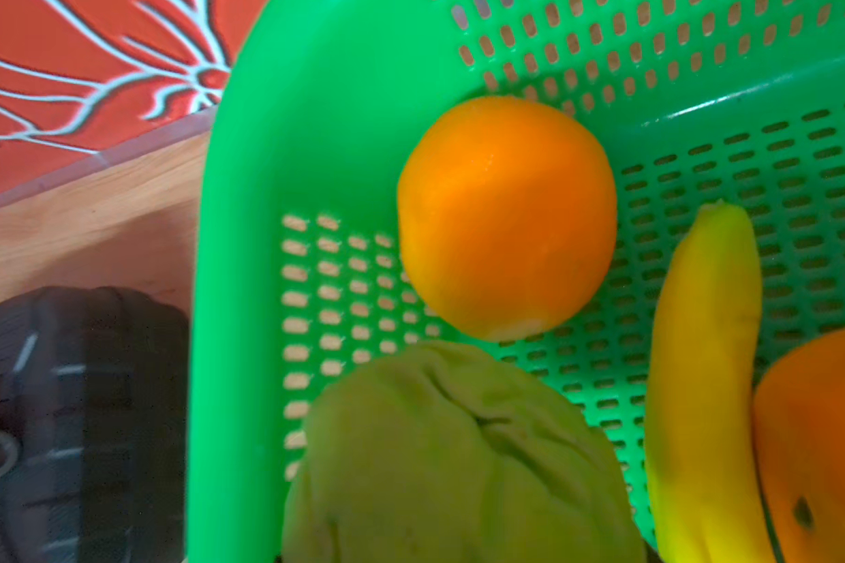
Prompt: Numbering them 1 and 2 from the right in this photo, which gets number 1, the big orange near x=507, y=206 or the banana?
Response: The banana.

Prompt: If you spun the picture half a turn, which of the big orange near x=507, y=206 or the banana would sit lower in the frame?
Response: The big orange.

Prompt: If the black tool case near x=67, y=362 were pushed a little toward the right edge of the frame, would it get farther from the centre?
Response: No.

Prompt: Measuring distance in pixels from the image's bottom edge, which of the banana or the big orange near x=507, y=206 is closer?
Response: The banana.

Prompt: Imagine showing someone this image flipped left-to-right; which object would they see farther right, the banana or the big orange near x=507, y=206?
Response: The big orange.

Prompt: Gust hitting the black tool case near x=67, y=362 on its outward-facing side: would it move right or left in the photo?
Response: Right.

